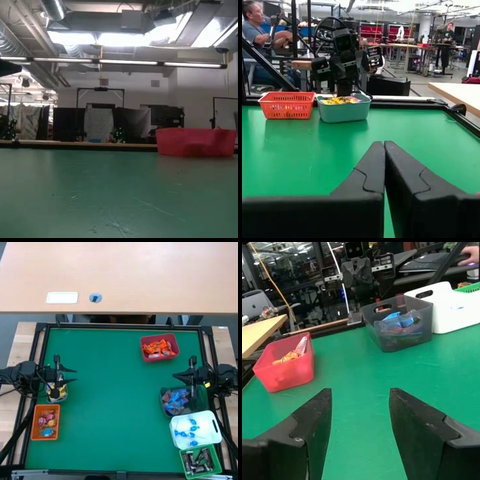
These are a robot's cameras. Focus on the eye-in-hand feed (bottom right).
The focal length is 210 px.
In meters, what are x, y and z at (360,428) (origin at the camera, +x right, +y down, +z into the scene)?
(-0.001, 0.098, 0.315)

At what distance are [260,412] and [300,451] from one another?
40.4cm

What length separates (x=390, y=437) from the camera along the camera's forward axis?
289mm

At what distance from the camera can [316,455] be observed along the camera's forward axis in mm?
70

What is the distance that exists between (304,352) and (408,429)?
0.466 m

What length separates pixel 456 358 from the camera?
1.412ft

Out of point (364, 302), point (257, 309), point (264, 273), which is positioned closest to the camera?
point (364, 302)

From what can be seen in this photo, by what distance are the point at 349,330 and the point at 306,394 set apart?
1.176 ft

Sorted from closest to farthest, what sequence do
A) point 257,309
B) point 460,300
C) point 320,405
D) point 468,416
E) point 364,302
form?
point 320,405 → point 468,416 → point 460,300 → point 364,302 → point 257,309

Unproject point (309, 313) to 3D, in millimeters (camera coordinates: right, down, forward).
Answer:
(-719, -660, 2931)

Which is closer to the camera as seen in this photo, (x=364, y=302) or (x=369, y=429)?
(x=369, y=429)

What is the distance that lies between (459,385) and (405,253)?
3.302 feet

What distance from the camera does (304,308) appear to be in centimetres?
287.2

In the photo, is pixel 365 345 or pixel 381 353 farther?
pixel 365 345

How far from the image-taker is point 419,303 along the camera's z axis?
0.553 m

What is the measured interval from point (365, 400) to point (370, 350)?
0.207 metres

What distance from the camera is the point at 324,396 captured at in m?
0.093

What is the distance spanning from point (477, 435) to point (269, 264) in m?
3.070

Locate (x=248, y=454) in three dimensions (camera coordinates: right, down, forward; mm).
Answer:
(-19, 16, 33)

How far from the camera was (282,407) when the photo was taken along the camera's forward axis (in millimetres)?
405

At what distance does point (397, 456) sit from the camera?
0.261 m

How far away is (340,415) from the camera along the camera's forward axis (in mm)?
348
